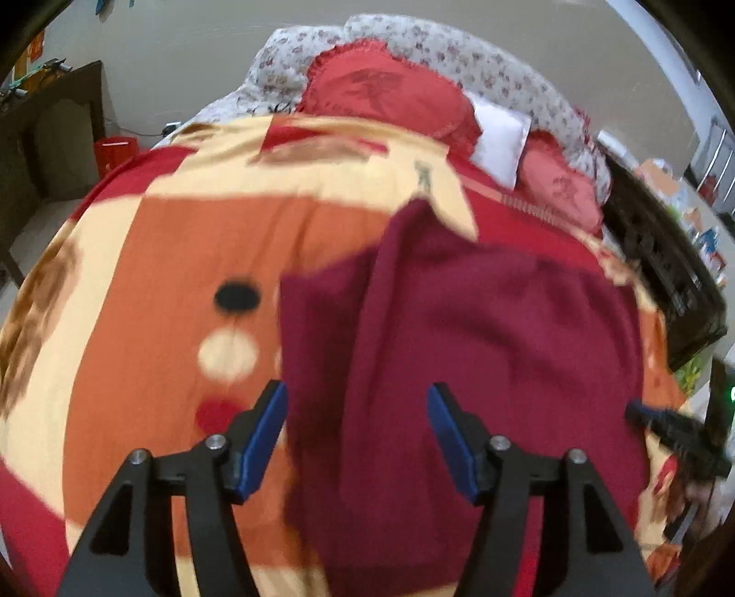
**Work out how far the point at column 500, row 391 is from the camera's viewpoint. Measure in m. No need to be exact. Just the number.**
0.17

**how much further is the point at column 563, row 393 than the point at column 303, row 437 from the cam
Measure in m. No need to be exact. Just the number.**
0.06

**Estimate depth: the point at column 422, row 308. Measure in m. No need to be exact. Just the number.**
0.19

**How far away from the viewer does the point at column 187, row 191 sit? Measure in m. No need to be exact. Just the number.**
0.20

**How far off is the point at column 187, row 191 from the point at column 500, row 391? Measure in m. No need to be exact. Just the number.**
0.30

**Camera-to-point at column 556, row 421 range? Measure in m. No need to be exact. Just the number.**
0.18

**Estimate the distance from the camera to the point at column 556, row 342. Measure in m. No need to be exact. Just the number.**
0.20

